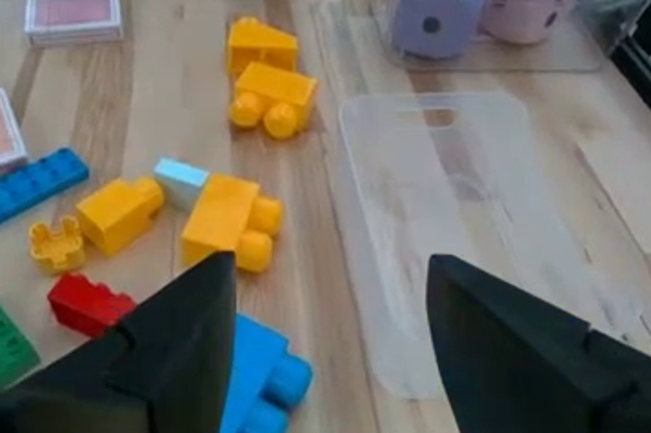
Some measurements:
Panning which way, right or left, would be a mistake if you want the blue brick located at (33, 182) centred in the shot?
Right.
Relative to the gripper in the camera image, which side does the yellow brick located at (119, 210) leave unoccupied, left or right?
Right.
